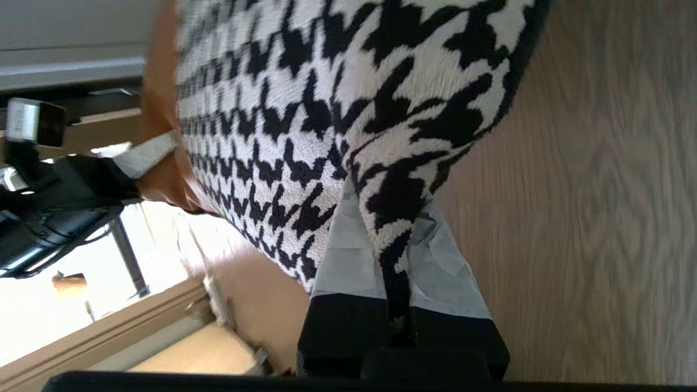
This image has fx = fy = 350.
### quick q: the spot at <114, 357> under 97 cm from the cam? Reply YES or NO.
NO.

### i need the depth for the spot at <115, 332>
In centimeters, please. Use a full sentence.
The spot at <115, 332> sits 138.6 cm from the camera.

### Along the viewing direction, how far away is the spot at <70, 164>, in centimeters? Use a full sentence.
The distance between the lens and the spot at <70, 164> is 32.2 cm.

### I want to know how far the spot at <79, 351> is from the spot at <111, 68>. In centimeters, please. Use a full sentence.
The Euclidean distance from the spot at <79, 351> to the spot at <111, 68> measures 130.1 cm.

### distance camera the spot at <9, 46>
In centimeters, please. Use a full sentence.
In camera coordinates, the spot at <9, 46> has a depth of 45.3 cm.

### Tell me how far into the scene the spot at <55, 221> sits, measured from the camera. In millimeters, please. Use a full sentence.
Seen from the camera, the spot at <55, 221> lies at a depth of 335 mm.

